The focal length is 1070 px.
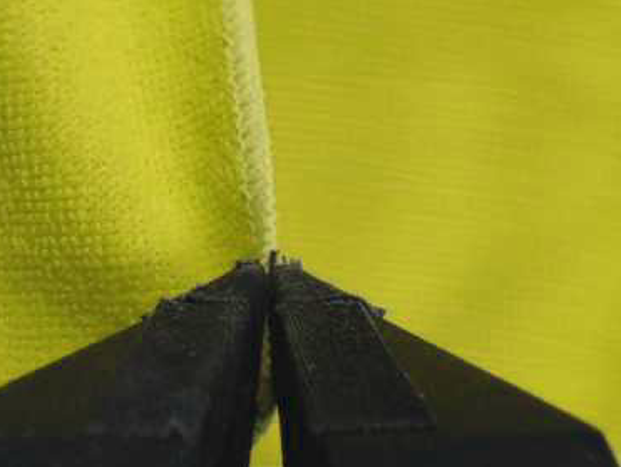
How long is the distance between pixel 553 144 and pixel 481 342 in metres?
0.04

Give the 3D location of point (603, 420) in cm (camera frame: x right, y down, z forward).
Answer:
(5.1, 3.3, 18.9)

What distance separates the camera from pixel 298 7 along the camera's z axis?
19.3 centimetres

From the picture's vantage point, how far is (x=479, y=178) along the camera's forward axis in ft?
0.64

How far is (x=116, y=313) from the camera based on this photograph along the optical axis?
16.7 cm

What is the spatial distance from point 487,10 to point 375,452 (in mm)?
130

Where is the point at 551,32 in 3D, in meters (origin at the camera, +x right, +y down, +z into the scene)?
(0.045, -0.037, 0.200)

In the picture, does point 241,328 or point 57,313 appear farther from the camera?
point 57,313

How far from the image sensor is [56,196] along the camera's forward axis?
166 millimetres

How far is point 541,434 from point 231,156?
0.10 m

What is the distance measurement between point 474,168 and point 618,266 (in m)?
0.03

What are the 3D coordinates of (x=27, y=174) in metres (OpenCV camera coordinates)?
(-0.045, -0.009, 0.166)

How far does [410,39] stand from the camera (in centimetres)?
19.5

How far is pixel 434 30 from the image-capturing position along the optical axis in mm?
196

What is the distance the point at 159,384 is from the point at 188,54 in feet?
0.32

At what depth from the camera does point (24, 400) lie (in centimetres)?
9.3

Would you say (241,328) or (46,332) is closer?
(241,328)

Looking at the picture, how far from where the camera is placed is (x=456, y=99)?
7.70 inches

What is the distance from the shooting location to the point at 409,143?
0.19m

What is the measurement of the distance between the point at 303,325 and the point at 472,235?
0.253 ft
